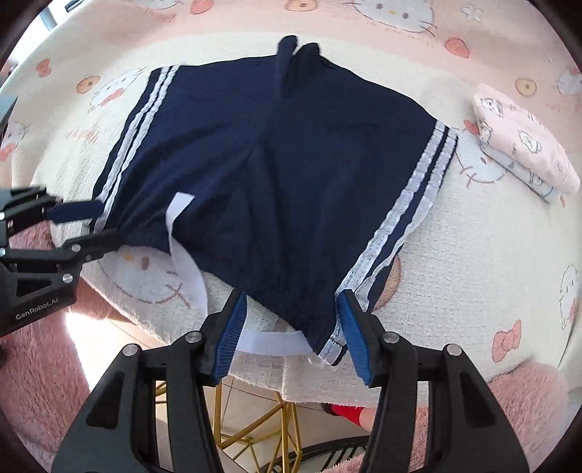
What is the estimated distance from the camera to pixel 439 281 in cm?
15.0

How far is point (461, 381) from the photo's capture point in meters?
0.049

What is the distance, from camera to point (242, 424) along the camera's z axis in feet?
2.052

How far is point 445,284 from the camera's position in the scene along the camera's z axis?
150mm

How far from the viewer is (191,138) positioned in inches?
6.91
